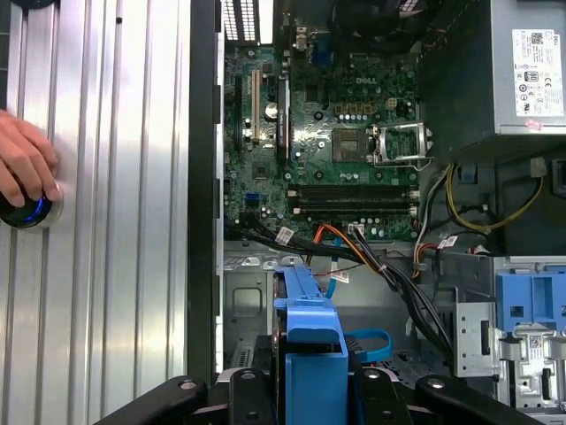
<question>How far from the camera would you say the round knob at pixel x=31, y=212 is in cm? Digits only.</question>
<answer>40.6</answer>
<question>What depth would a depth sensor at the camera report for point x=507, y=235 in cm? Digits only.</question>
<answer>42.3</answer>
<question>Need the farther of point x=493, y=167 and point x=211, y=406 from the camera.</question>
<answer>point x=493, y=167</answer>
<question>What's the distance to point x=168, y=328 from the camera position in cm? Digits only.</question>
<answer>43.9</answer>
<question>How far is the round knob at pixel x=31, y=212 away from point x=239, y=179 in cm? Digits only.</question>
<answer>24.5</answer>
